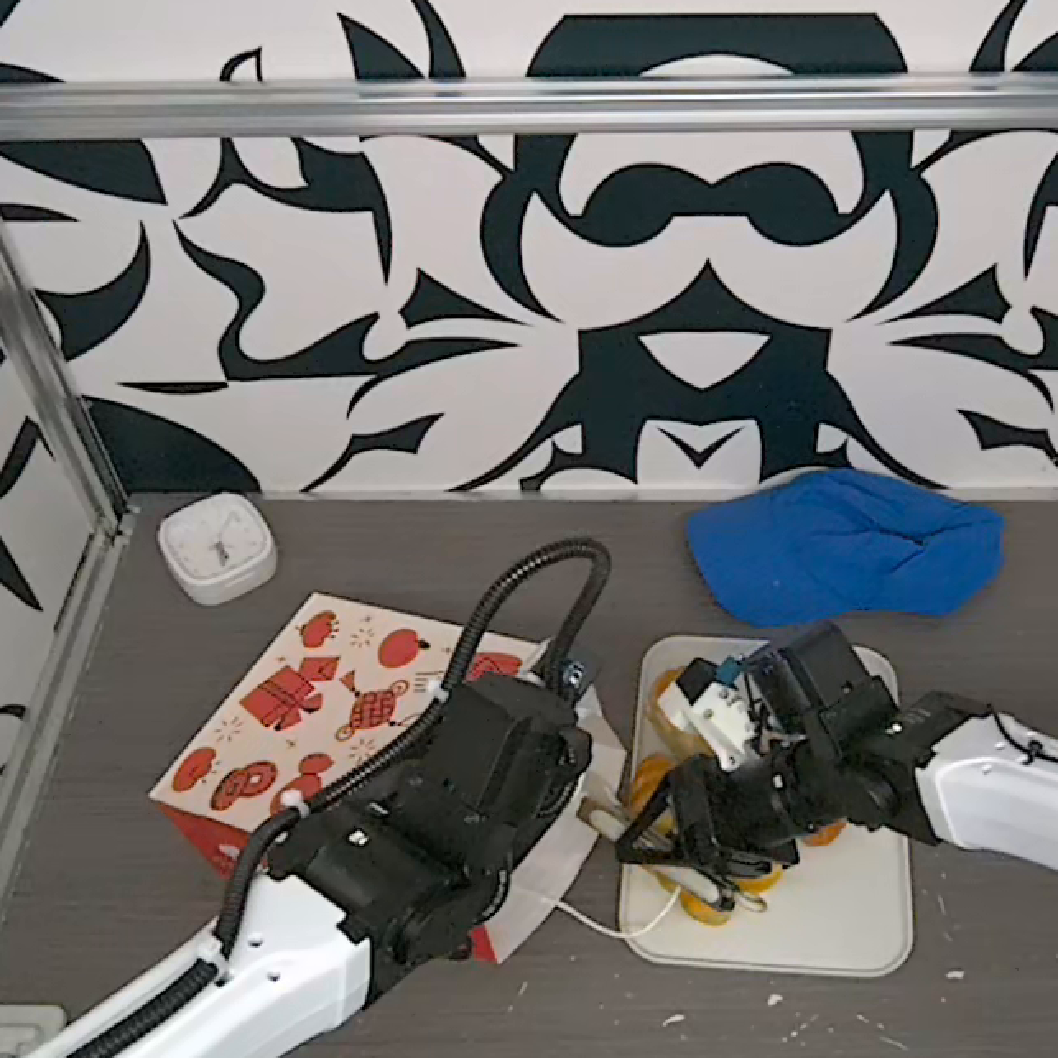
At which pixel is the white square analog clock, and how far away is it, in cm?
(221, 548), 114.9 cm
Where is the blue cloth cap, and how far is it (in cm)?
(833, 543), 113.9 cm
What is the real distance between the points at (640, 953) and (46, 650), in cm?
66.0
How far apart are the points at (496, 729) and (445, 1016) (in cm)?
39.1
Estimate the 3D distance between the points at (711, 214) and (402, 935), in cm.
70.1
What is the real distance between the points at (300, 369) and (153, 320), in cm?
13.3
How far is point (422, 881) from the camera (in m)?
0.564
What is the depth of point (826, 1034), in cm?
89.4
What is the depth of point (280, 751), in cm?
90.8
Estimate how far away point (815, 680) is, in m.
0.743
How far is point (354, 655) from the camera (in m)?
0.958
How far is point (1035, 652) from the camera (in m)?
1.108
